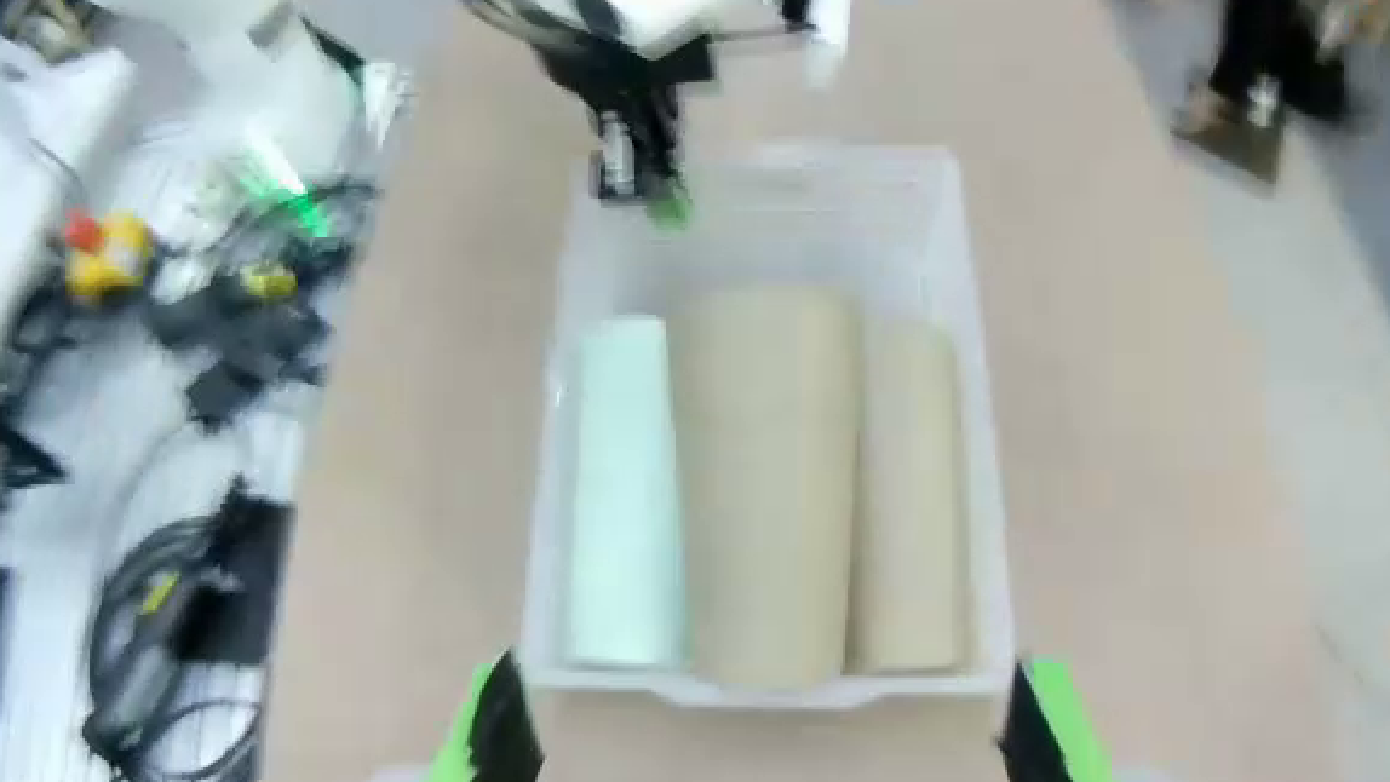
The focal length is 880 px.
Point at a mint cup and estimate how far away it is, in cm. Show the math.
Pixel: (630, 490)
Edges: (623, 318), (623, 667)
Size in the image = 667 − 318 = 349 px
Physical size ≈ 15.8 cm
Depth = focal length × physical size ÷ size in the image = 880 × 15.8 ÷ 349 = 39.8 cm
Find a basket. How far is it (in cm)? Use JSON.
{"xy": [764, 197], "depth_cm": 48.7}
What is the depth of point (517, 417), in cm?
49.6
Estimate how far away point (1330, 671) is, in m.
1.20
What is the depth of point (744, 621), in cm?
33.5
